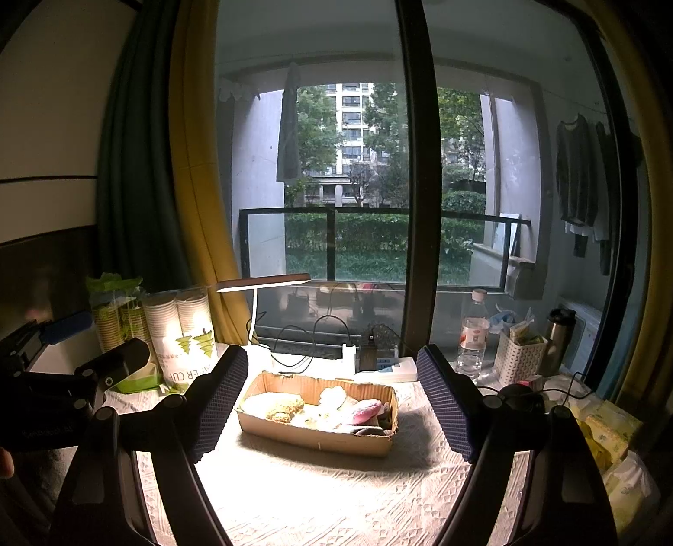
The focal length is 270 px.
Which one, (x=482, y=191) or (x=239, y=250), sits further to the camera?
(x=239, y=250)

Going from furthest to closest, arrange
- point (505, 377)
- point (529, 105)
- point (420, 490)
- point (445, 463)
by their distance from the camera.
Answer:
1. point (529, 105)
2. point (505, 377)
3. point (445, 463)
4. point (420, 490)

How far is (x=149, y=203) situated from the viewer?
0.544 meters

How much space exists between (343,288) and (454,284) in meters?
0.317

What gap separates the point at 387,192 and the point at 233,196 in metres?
0.431

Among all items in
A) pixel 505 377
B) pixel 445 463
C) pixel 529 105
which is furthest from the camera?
pixel 529 105

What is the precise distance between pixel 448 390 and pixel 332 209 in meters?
0.648

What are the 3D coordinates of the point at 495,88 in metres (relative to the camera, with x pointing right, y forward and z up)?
(0.480, 0.550, 0.554)

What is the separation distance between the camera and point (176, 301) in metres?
0.473

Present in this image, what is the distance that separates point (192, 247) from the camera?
1.875 ft

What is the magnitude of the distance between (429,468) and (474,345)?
0.274m

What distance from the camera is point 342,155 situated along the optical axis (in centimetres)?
65.7

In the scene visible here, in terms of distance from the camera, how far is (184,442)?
5.6 cm

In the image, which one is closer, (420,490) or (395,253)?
(420,490)

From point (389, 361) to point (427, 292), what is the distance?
0.651 feet

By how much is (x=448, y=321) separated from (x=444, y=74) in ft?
2.377

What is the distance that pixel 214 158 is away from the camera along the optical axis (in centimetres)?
52.4

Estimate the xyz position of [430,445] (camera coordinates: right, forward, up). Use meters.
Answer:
(0.163, 0.368, -0.297)

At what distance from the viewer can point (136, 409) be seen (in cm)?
38.2

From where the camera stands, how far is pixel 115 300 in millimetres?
396

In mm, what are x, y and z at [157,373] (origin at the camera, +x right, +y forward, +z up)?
(-400, 469, -225)

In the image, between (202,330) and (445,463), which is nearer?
(445,463)

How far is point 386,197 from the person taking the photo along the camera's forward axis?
67.4 centimetres
